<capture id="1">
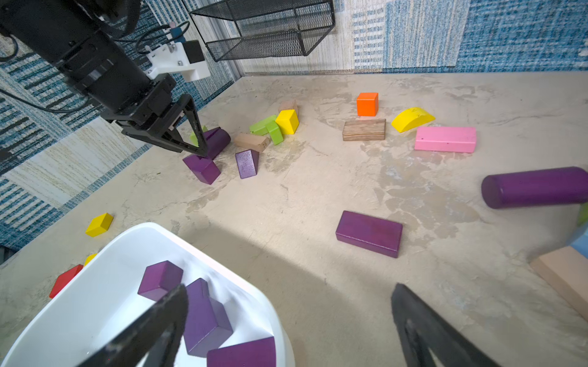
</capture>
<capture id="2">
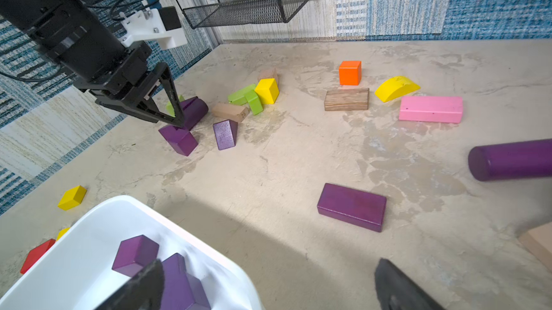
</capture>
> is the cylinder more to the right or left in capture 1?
right
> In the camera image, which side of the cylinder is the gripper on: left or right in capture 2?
left
